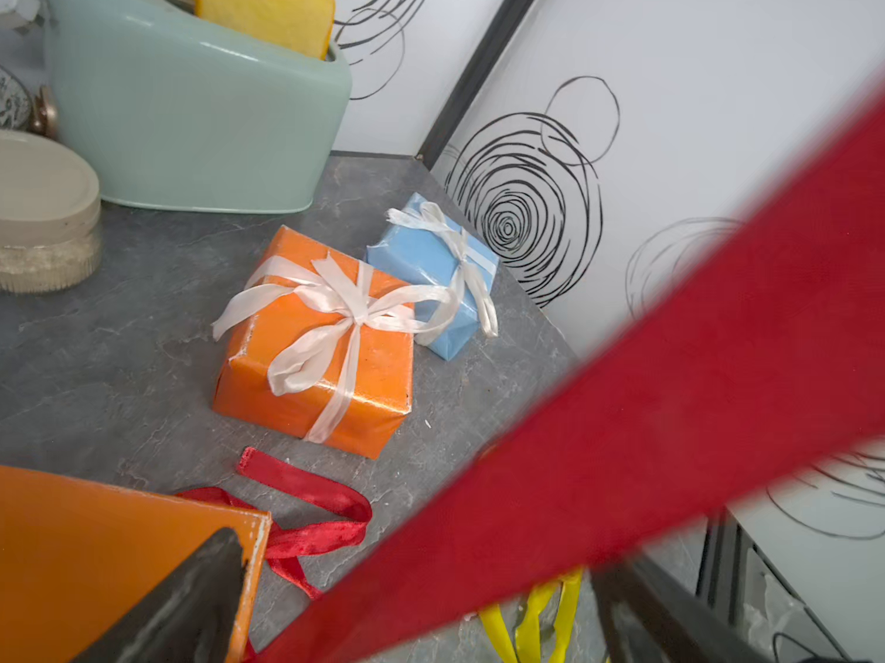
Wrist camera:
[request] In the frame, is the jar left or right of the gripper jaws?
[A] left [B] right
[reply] [A] left
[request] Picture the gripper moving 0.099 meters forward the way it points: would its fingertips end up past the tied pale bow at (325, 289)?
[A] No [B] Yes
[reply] [A] No
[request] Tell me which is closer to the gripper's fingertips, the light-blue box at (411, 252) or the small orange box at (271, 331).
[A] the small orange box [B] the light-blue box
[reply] [A] the small orange box
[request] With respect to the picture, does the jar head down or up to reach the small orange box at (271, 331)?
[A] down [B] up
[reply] [A] down
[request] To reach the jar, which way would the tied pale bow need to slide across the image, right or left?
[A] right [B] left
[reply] [B] left
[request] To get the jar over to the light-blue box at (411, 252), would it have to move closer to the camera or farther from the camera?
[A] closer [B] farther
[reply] [B] farther
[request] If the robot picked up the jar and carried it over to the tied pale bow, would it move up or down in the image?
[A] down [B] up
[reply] [A] down
